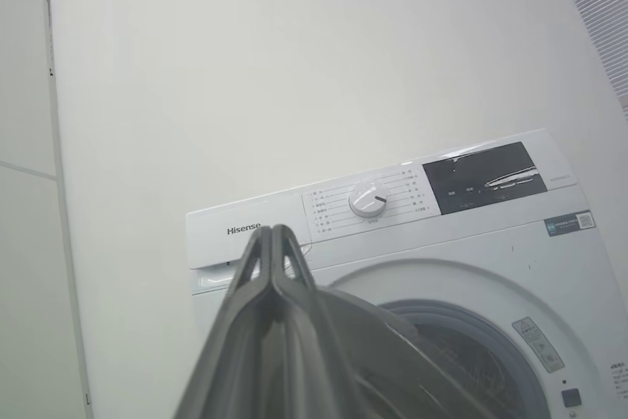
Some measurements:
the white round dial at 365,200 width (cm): 5
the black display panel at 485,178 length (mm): 159
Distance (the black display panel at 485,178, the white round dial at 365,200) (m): 0.18
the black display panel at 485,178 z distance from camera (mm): 488
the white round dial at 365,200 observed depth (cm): 50
